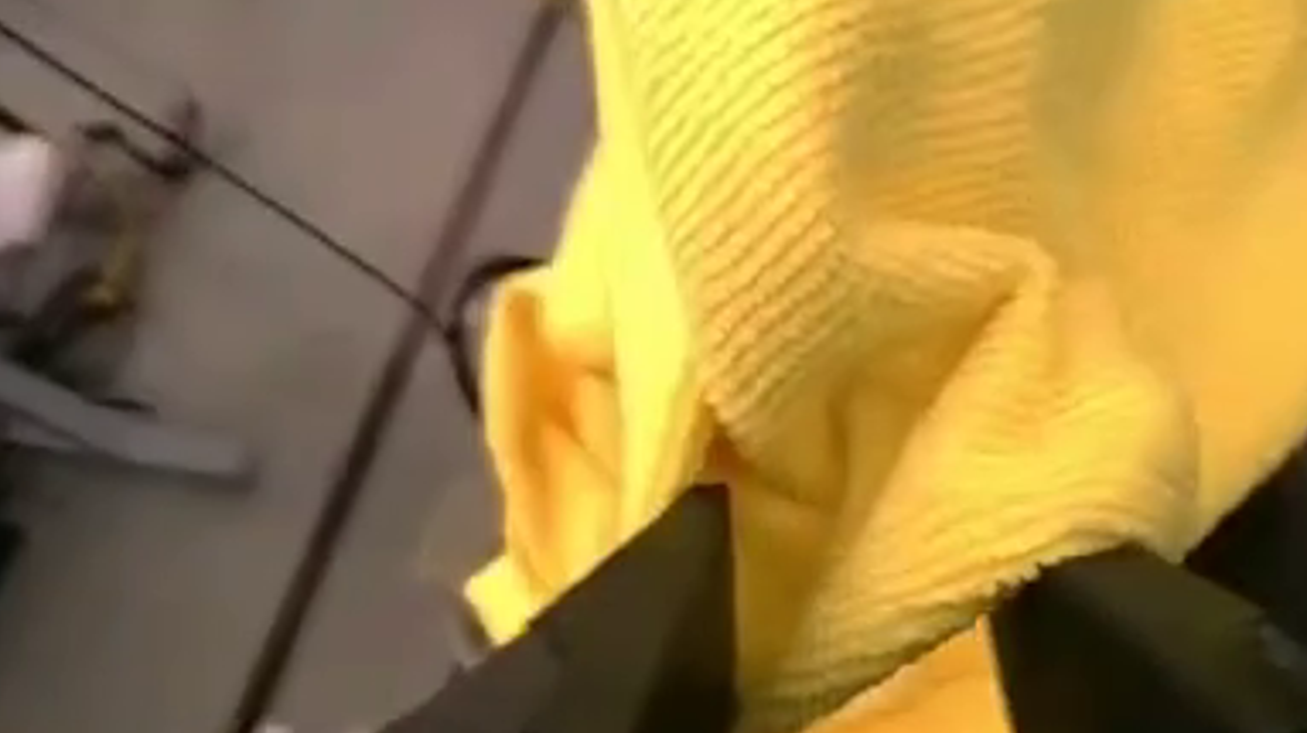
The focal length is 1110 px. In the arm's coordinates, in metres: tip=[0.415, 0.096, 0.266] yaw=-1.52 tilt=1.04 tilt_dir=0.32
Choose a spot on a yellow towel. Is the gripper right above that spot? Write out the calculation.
Yellow towel: pixel (868, 632)
Where the gripper would land: (869, 555)
Offset right in the image ≈ 0.000 m
Offset up in the image ≈ -0.010 m
Image right, in the arm's axes = (cos(yaw), sin(yaw)) = (cos(-1.52), sin(-1.52)) = (0.051, -0.999)
Image up, in the arm's axes = (-sin(yaw), cos(yaw)) = (0.999, 0.051)
Move = offset right × image right + offset up × image up = 0.000 × (0.051, -0.999) + (-0.010) × (0.999, 0.051) = (-0.010, -0.001) m
Target = tip + move = (0.415, 0.096) + (-0.010, -0.001) = (0.405, 0.095) m
Length of the move = √((-0.010)² + (-0.001)²) = 0.010 m
Lined up (within 0.02 m)? 0.010 < 0.02, so yes
